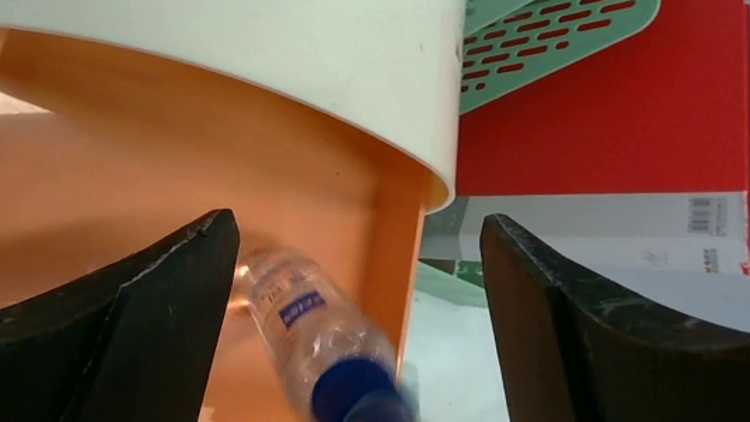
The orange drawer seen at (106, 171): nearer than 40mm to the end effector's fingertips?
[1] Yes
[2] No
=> [2] No
